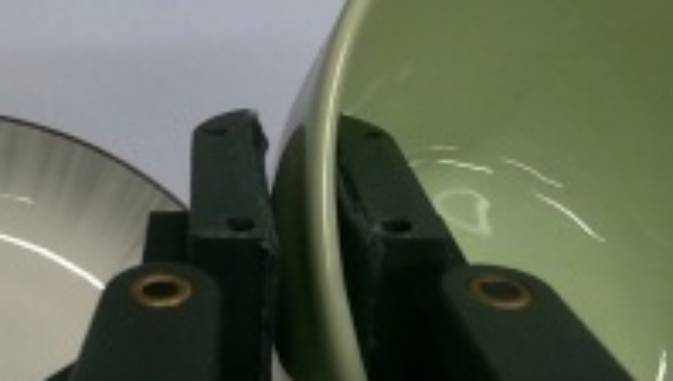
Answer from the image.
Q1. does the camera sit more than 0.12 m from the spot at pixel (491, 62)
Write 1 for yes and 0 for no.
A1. 1

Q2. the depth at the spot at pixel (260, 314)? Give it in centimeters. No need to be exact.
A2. About 8 cm

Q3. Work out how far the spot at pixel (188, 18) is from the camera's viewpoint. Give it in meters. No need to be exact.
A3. About 0.30 m

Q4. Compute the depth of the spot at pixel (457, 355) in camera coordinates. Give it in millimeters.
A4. About 70 mm

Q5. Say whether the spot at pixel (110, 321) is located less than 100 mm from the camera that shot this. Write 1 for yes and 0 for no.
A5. 1

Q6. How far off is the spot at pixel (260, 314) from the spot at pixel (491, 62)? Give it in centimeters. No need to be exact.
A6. About 11 cm

